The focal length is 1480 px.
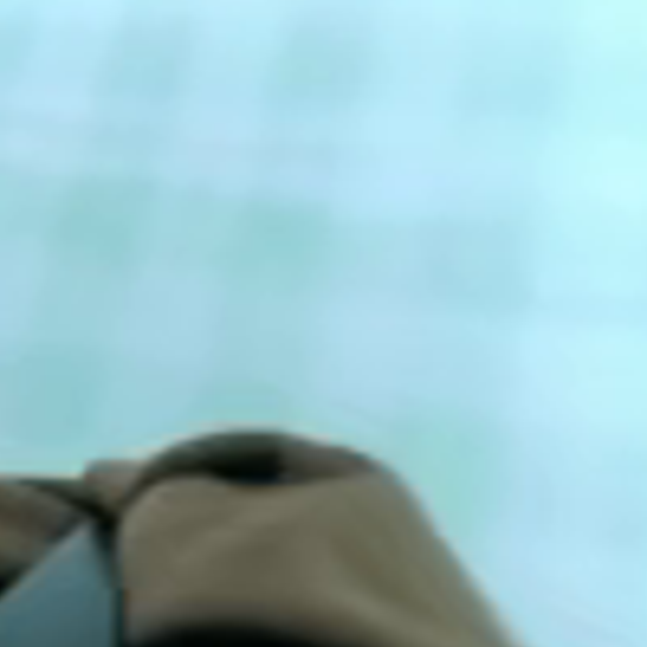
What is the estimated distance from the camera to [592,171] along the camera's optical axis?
553mm

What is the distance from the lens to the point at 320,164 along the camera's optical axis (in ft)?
1.900

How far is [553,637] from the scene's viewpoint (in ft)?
1.650

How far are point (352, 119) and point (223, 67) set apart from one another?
61 mm

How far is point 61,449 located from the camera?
22.20 inches

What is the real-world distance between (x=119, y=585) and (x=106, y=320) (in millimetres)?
420

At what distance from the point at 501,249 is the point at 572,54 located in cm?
8.2

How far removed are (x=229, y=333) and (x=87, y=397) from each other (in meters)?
0.061

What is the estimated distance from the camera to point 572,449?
52.2 centimetres

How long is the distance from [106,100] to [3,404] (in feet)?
0.442

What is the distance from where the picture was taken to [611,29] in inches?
22.38

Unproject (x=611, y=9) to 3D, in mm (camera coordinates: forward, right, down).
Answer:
(570, 107, -118)

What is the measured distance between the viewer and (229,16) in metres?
0.609

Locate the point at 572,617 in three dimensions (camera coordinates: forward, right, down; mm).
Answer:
(504, 80, 96)

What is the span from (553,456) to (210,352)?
132 millimetres

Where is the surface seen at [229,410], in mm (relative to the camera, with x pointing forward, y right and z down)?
(554, -35, 33)

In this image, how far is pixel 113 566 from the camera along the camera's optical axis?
16.8cm

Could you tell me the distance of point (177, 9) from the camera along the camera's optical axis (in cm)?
61.5
